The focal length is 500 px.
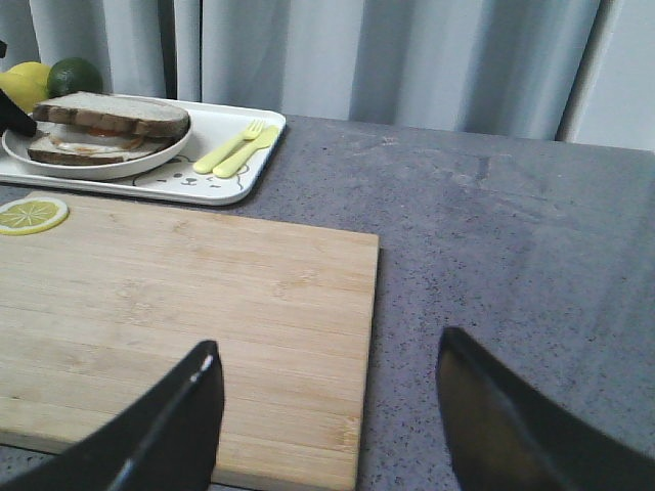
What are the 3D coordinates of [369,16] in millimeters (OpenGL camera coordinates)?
(62, 294, -686)

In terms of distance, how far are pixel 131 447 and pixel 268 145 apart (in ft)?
1.858

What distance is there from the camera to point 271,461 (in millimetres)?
259

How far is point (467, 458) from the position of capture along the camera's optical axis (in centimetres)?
9.6

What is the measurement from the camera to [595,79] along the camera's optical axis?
665 millimetres

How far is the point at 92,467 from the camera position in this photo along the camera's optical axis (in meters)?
0.067

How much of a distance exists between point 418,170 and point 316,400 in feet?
1.247

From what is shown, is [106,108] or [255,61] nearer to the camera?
[106,108]

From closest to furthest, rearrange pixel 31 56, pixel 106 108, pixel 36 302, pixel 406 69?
pixel 36 302, pixel 106 108, pixel 406 69, pixel 31 56

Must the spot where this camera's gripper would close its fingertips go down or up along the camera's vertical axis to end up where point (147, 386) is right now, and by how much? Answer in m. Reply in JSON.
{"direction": "down", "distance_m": 0.056}

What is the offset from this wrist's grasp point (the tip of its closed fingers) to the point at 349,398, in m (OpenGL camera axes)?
(0.012, -0.064, -0.178)

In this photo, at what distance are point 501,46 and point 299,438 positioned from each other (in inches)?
23.92

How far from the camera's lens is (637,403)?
32.4cm

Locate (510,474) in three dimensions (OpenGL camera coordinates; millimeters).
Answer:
(27, -35, -74)

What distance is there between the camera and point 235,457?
25.9cm

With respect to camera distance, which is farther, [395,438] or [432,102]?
[432,102]

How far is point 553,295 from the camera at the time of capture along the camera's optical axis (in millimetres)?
415

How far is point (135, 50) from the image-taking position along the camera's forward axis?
735mm

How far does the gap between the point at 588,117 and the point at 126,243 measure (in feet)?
2.013

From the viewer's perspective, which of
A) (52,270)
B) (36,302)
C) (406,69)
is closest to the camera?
(36,302)

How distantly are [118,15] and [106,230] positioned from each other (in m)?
0.438

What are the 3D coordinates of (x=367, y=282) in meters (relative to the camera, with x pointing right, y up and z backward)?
(0.033, -0.038, -0.386)

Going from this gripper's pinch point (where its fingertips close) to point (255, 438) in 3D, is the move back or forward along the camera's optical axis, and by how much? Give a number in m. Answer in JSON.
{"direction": "forward", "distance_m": 0.153}

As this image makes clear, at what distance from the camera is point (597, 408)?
1.046 feet

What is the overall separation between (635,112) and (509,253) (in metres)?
0.372

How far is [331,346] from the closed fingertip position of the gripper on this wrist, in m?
0.215

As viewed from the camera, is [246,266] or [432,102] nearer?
[246,266]
